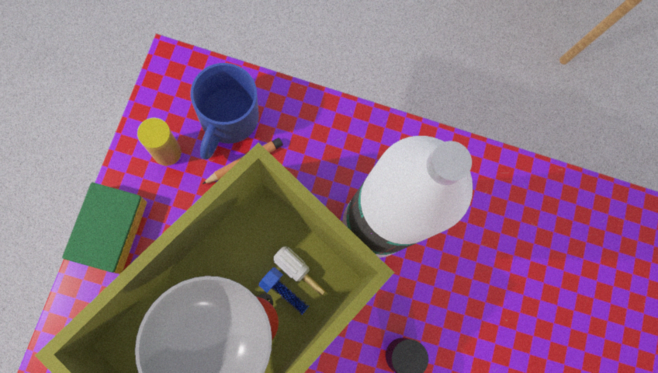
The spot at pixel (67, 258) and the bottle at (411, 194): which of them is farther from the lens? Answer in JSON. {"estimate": "spot at pixel (67, 258)"}
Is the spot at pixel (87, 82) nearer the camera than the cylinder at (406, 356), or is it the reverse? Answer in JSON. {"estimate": "cylinder at (406, 356)"}
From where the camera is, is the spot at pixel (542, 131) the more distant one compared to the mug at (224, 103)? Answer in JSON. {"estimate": true}
